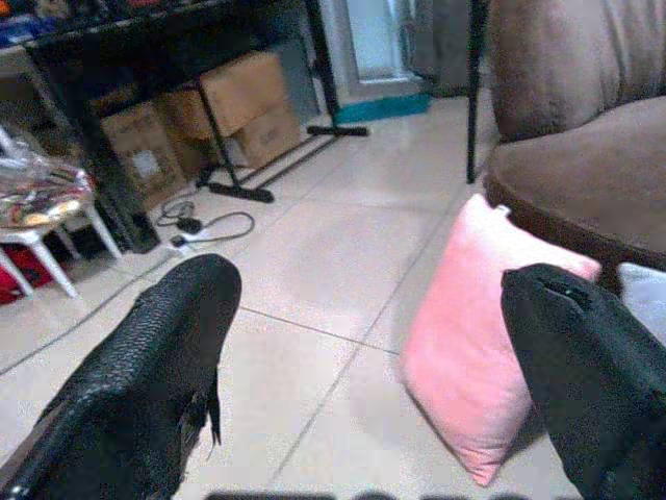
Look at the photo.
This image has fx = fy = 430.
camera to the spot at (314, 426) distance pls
Around 80.5 cm.

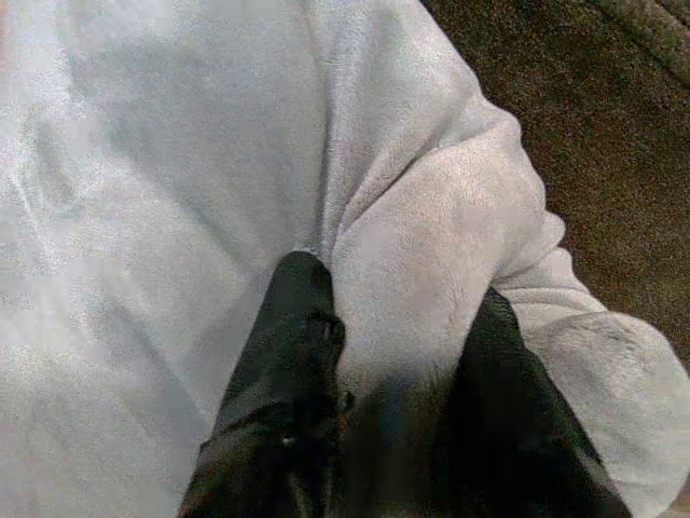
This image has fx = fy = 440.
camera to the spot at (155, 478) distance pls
Around 9.5 cm.

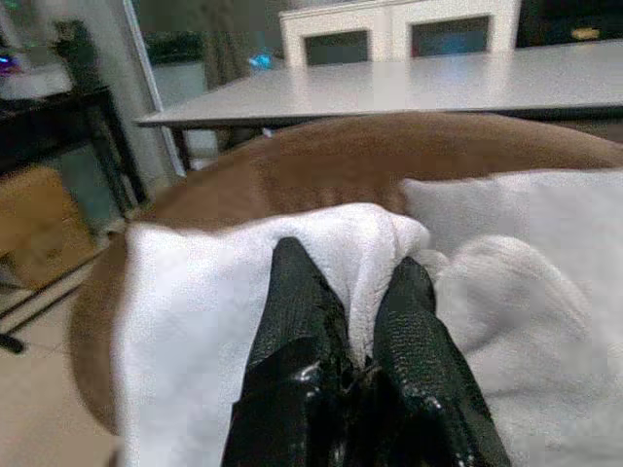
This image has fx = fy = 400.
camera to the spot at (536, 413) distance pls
Around 7.6 cm.

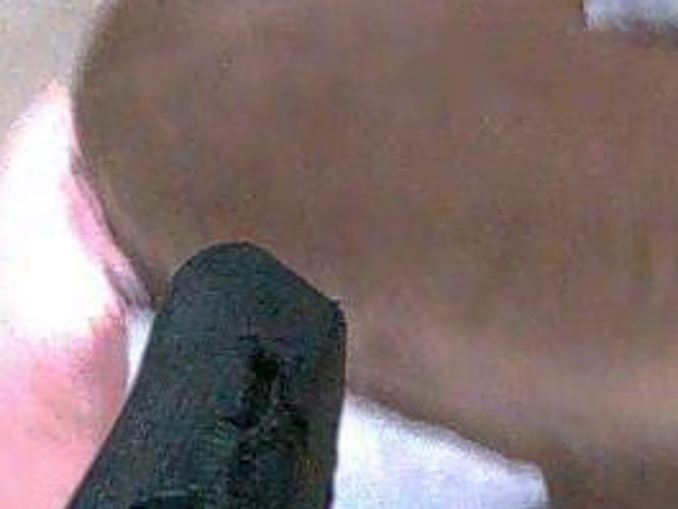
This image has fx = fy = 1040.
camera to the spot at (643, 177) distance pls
Around 59.7 cm.

